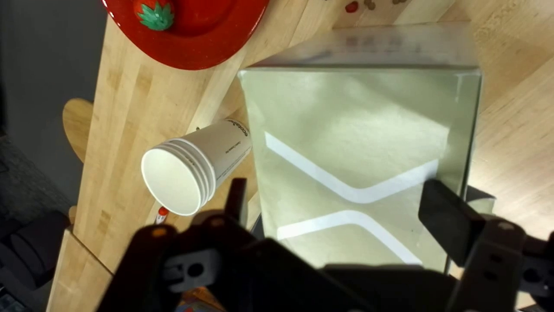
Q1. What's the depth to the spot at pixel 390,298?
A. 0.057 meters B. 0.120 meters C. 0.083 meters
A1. C

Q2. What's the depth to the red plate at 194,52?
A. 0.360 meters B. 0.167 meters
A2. A

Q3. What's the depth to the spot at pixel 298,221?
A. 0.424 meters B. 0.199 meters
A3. B

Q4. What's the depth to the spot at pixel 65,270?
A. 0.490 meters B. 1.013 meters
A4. B

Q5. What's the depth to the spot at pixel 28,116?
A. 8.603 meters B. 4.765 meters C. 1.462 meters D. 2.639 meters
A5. D

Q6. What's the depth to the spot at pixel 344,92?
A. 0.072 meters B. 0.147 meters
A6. B

